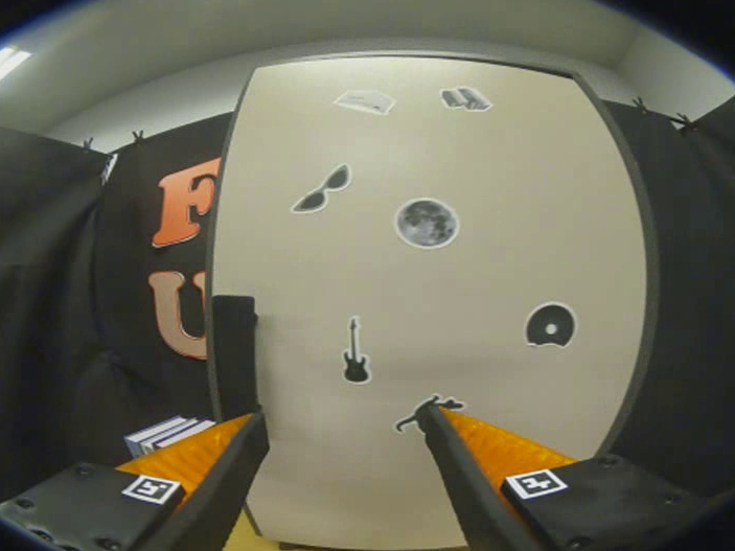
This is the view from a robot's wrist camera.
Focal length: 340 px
1. Estimate how far the cabinet door located at (433, 308) lies from point (347, 406) in the physical scene. No need to be exact. Tell me briefly.
Straight line: 100 millimeters.
2. Estimate how far point (453, 99) lies from point (293, 136) in the physical scene. No need to be exact. Tell me briefly.
Straight line: 131 millimeters.
3. Estimate how far point (266, 169) lies from point (477, 200) in the physical scene. No need to be exact. Tell me briefly.
Straight line: 158 millimeters.
4. Estimate how far point (133, 494) lies from point (164, 485) in the physical scene. No need to be exact. Tell me briefly.
Straight line: 10 millimeters.
5. From this vantage point, how far off is the cabinet door located at (433, 308)? No need to be exact. Tell me briefly.
The depth is 222 millimeters.
